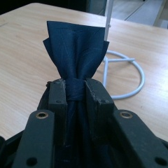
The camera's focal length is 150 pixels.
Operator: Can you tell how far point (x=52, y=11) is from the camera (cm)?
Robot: 51.4
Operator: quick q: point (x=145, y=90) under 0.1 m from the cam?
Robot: No
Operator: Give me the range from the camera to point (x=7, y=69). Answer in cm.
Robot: 27.4
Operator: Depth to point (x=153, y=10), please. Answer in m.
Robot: 2.474
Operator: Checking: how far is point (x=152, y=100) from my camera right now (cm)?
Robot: 24.5
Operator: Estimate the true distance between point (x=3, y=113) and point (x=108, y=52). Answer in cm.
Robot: 23.6
